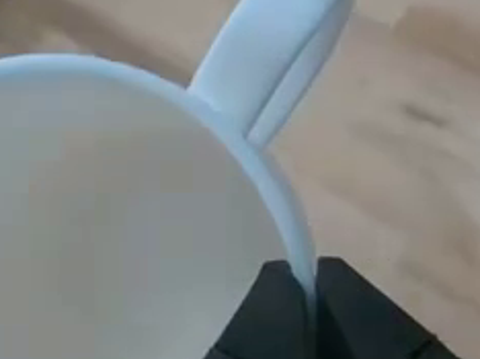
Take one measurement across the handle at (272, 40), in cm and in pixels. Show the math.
Physical size ≈ 1.9 cm
Endpoints: (232, 13), (319, 72)
Size in pixels = √((319 - 232)² + (72 - 13)²) = 105 px
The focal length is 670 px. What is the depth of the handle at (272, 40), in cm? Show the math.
Depth = focal length × physical size / size in pixels = 670 × 1.9 / 105 = 12.1 cm
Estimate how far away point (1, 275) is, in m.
0.140
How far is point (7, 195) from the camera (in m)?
0.135
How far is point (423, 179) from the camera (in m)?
0.476
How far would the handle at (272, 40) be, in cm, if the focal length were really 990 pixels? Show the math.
Depth = focal length × physical size / size in pixels = 990 × 1.9 / 105 = 17.9 cm
